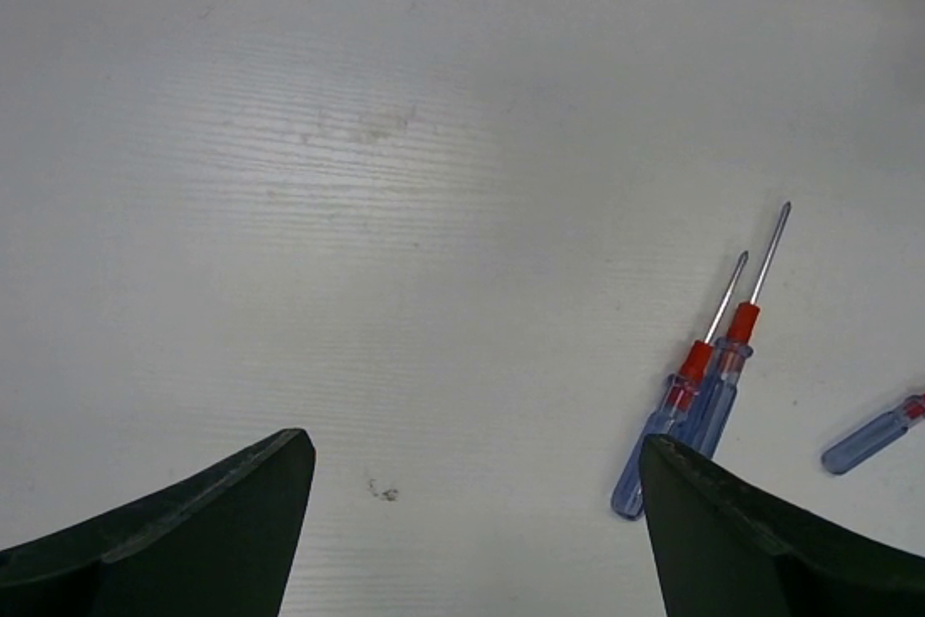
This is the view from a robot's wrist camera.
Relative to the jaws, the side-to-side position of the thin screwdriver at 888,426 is 0.227m right.
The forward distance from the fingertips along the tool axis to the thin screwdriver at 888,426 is 0.131m.
